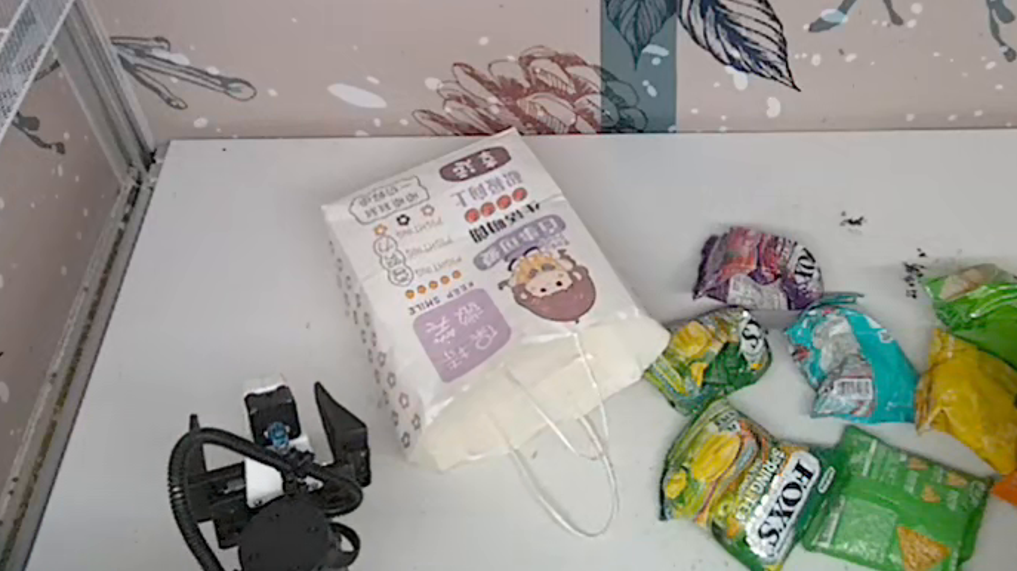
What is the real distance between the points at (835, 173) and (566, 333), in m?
0.444
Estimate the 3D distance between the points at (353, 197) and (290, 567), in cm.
44.2
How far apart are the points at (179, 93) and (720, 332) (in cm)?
67.5
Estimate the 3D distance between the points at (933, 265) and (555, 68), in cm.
45.9
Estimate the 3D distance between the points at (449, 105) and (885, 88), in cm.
49.6
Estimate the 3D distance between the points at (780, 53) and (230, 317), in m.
0.649
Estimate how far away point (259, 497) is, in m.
0.761
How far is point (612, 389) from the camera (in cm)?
100.2
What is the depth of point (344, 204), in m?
1.022
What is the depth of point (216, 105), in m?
1.227
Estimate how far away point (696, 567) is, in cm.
90.9
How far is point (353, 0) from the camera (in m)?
1.127
